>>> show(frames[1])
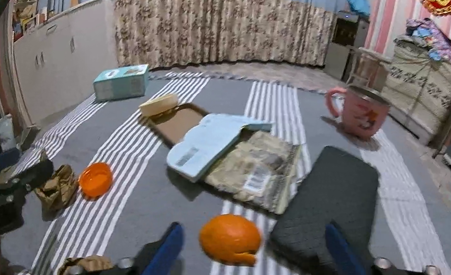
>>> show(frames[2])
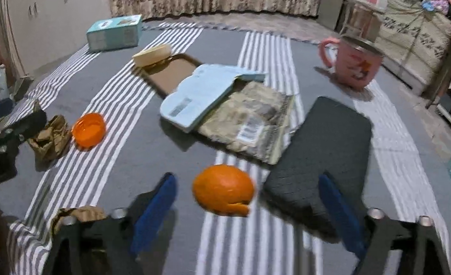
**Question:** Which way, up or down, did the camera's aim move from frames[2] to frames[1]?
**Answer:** up

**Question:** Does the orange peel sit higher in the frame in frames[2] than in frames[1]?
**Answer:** yes

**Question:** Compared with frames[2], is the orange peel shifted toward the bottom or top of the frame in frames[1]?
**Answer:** bottom

